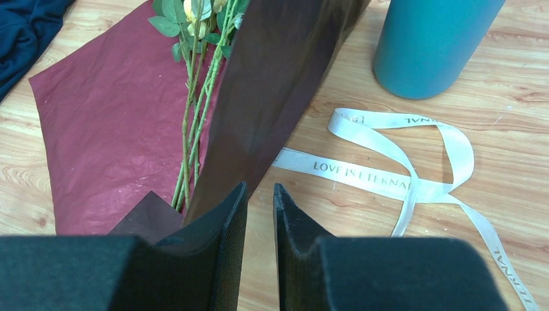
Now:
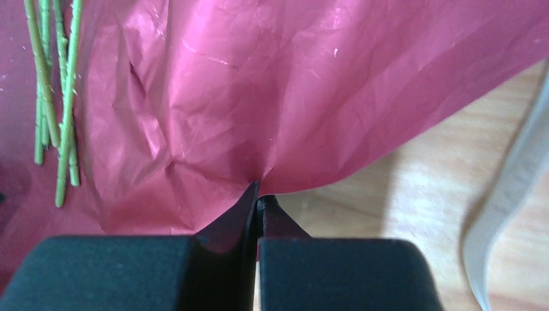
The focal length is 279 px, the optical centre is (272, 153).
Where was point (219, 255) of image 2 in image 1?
on the gripper
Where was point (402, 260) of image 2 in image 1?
on the gripper
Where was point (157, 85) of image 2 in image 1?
hidden
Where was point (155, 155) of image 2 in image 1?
hidden
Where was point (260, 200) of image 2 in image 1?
on the gripper
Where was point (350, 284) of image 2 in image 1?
on the gripper
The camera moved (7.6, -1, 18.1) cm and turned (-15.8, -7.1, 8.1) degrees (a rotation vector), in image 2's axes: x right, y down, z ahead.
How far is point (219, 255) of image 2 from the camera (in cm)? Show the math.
In image 1: it moves with the camera, so can't triangulate
Depth ≈ 4.4 cm
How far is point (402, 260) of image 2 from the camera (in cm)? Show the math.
In image 1: it moves with the camera, so can't triangulate
Depth ≈ 3.2 cm
